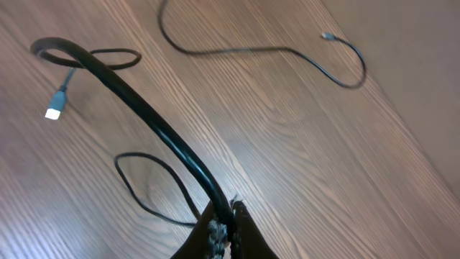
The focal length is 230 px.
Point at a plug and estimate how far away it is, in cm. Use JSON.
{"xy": [56, 105], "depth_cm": 35.8}
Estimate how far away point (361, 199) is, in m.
0.477
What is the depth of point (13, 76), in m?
0.349
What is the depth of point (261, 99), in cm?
45.1
